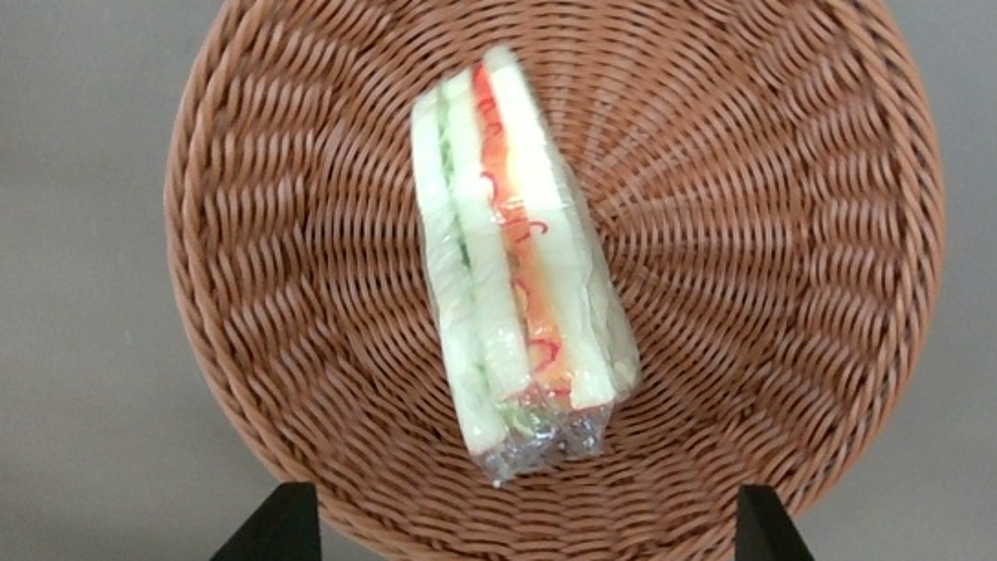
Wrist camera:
**Question:** Operator question: how far should I jog the arm left/right and up/down to center on the basket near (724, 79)? Answer in cm. Use a full sentence.
**Answer:** The horizontal and vertical correction to target the basket is 7.1 cm to the right and 10.7 cm up.

**Question:** Give me the range from the camera to the basket. Answer in cm. Use a full sentence.
**Answer:** The estimated depth of the basket from the camera is 29.5 cm.

